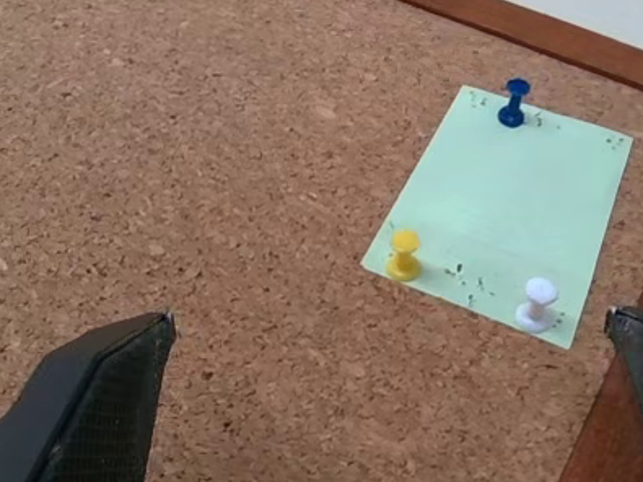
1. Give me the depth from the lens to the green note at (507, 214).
Estimated at 16.3 cm.
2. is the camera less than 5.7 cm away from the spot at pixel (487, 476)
No.
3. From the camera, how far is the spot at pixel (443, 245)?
I'd estimate 15.6 cm.
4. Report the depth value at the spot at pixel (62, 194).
That's 16.4 cm.
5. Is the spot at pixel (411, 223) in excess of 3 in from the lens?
Yes.
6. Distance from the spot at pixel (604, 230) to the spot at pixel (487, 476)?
I get 7.3 cm.
